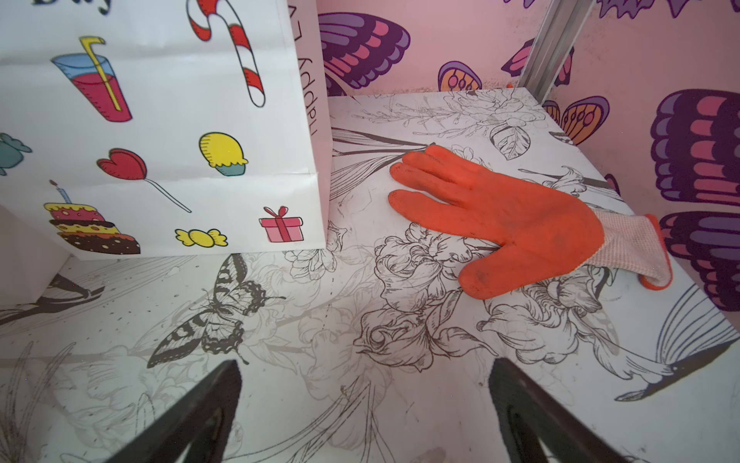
If you ran np.fliplr on the photo, which side would the paper bag at [158, 100] appear on, right or left?
Answer: right
On which side should I place a label so it stays clear of the paper bag at [158, 100], left or right?
Answer: right
In the camera image, which side of the orange glove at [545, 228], left or right, is the one farther from the gripper?
Answer: right
If arms enter from the left and right edges of the photo and the nearer arm always does the grasp, should the right arm take the orange glove?
Answer: yes
